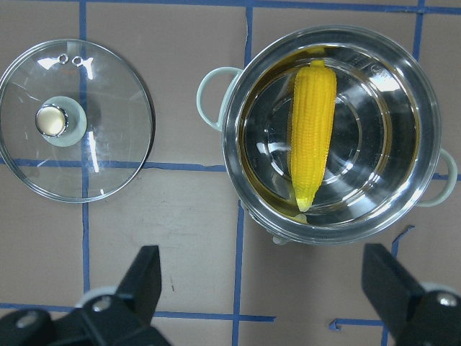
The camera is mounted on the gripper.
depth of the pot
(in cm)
41.5 centimeters
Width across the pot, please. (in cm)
23.3 centimeters
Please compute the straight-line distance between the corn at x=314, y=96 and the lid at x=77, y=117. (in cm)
31.7 centimeters
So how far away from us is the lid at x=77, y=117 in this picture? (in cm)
46.1 centimeters
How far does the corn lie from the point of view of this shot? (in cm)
39.7 centimeters
